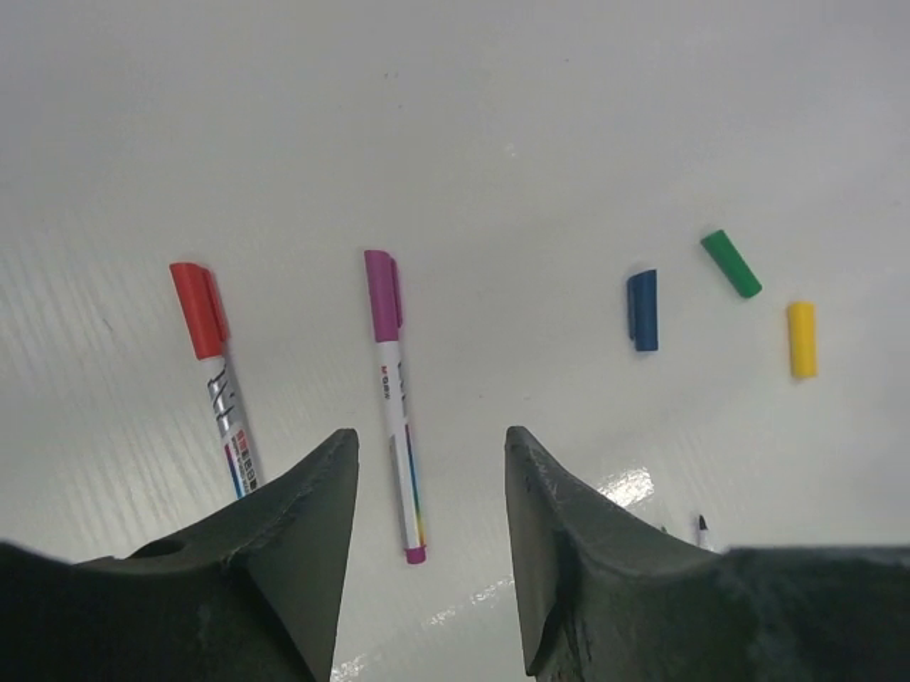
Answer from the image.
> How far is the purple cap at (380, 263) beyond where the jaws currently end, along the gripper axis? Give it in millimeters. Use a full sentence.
The approach depth from the fingertips to the purple cap at (380, 263) is about 113 millimetres.
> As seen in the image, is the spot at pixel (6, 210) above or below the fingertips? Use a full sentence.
In the image, the spot at pixel (6, 210) is above the fingertips.
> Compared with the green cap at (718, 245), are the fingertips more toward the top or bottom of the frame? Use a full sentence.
The fingertips are nearer the bottom of the frame than the green cap at (718, 245).
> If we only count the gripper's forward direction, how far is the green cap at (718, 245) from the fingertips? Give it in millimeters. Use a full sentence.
Along where the gripper points, the separation between its tips and the green cap at (718, 245) is 154 millimetres.
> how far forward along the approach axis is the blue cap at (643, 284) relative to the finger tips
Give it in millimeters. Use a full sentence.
The forward offset of the blue cap at (643, 284) from the gripper's fingertips along the approach axis is 130 millimetres.
